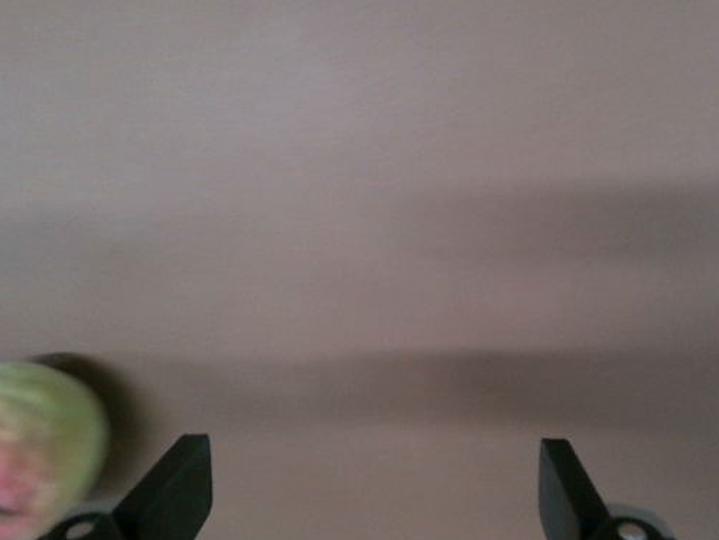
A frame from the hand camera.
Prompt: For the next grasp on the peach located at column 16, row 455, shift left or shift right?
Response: left

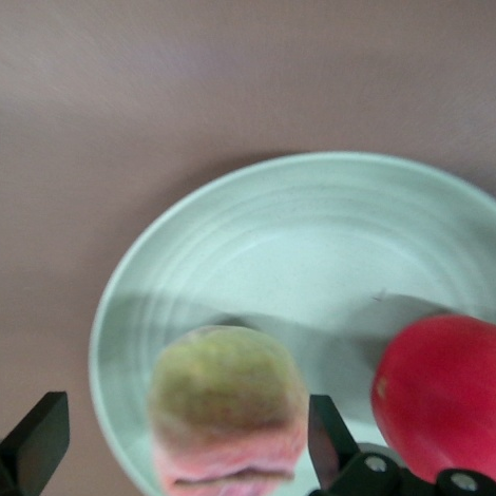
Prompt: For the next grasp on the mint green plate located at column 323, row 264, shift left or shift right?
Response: right

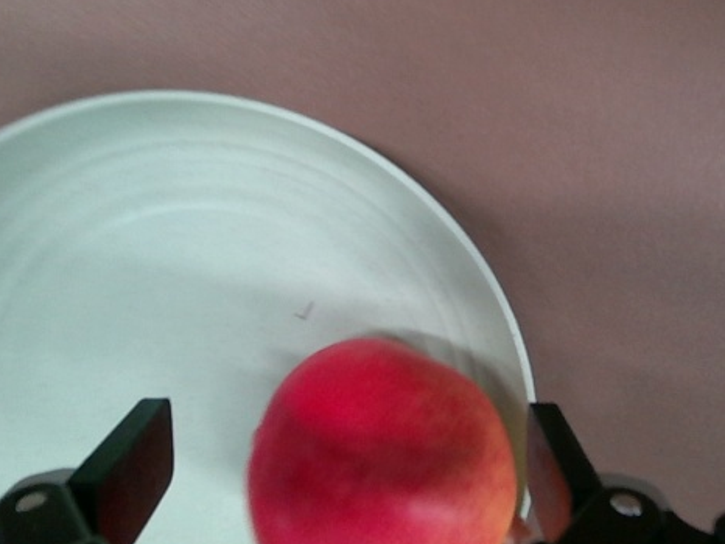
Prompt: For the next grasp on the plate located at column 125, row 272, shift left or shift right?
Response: left

